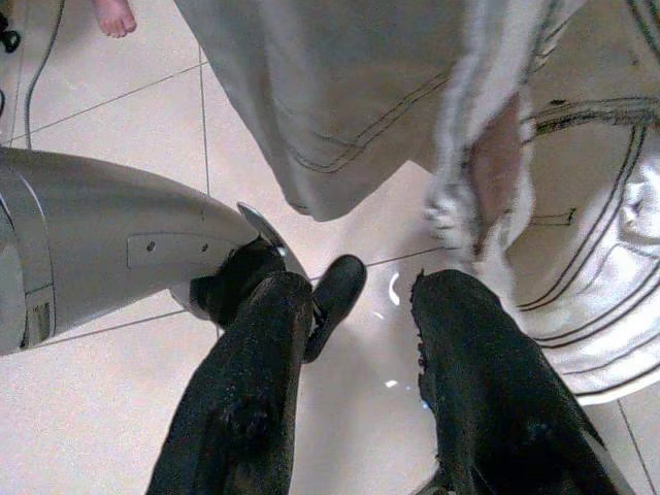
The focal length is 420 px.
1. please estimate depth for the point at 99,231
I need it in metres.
roughly 0.207 metres
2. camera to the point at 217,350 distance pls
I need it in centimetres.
roughly 7.2 centimetres
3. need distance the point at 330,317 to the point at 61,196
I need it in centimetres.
roughly 51.4 centimetres
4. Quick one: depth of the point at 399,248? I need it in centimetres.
roughly 67.7 centimetres
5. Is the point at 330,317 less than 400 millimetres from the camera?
no
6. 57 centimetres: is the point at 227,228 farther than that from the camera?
no
